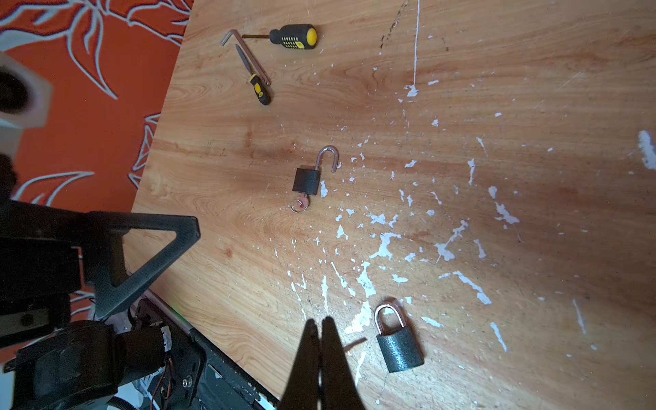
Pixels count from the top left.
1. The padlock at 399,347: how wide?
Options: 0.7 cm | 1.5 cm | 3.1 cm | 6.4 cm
3.1 cm
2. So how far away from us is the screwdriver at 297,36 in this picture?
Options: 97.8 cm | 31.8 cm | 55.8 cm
31.8 cm
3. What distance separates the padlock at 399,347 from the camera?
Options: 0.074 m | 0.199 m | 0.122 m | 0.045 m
0.199 m
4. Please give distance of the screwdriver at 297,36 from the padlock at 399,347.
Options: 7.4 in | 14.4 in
14.4 in
